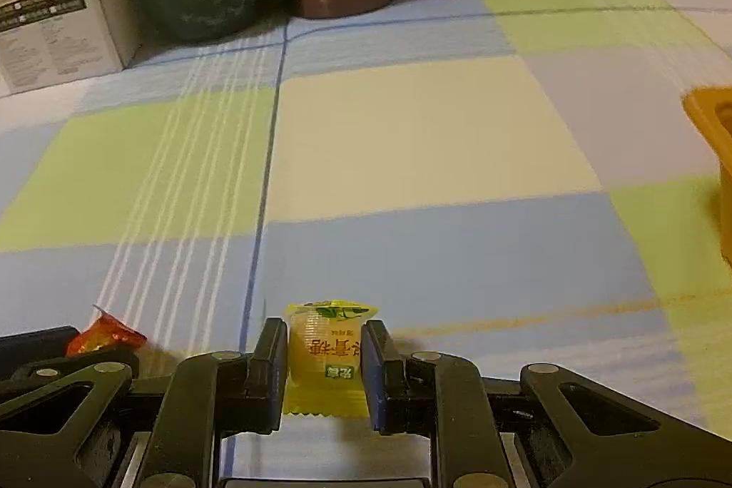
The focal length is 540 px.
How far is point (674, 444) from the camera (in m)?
0.058
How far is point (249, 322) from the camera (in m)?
0.220
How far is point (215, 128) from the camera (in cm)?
33.9
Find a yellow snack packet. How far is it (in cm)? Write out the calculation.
Location: (322, 385)
Edge pixels: (324, 415), (331, 300)
Size in the image = √((331 - 324)² + (415 - 300)²) = 115 px
Actual size ≈ 3.0 cm
Distance from the camera = focal length × actual size / size in the image = 540 × 3.0 / 115 = 14.1 cm
